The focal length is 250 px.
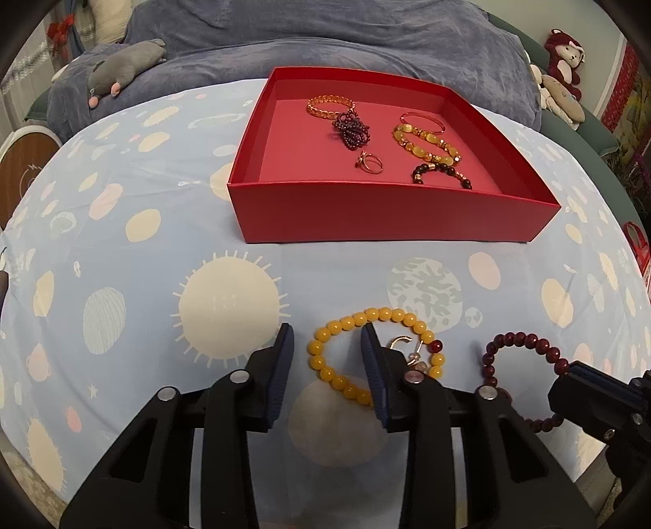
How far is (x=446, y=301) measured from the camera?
0.462 feet

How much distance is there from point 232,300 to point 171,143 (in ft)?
0.704

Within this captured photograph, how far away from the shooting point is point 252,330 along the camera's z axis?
0.125m

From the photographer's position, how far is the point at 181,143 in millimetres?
218

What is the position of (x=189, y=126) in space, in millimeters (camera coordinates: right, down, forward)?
(-166, -168, 239)

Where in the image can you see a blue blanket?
(326,41)

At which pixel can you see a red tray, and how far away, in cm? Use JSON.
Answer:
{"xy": [391, 214], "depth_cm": 13.7}

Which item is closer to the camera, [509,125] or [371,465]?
[371,465]

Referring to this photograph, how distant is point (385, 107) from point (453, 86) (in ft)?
2.294

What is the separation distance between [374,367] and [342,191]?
82mm

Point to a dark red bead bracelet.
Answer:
[521, 354]

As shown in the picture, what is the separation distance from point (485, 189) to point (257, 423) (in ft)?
0.845

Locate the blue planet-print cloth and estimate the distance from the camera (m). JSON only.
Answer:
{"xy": [163, 265], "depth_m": 0.140}

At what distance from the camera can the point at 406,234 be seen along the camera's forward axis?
15.6 centimetres

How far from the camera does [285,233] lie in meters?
0.146

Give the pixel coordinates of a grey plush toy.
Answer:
[126, 67]

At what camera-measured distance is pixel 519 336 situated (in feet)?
0.311

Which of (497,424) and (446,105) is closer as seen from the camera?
(497,424)

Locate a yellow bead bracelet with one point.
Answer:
(385, 314)

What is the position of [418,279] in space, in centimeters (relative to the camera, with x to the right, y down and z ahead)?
(5.7, 0.9, 14.8)

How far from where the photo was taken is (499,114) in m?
0.705

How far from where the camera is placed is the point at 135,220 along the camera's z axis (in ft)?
0.520

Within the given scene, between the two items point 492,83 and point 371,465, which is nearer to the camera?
point 371,465
